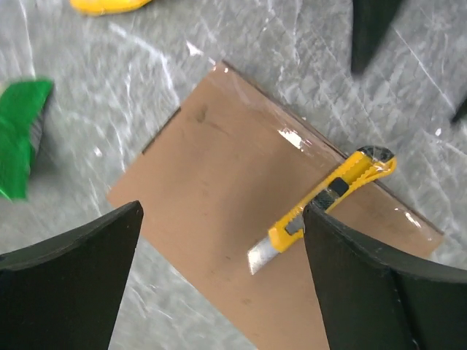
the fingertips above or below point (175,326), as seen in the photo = Above.
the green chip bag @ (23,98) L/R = Left.
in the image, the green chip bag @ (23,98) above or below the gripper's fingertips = Above.
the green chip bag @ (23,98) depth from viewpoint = 35.0 cm.
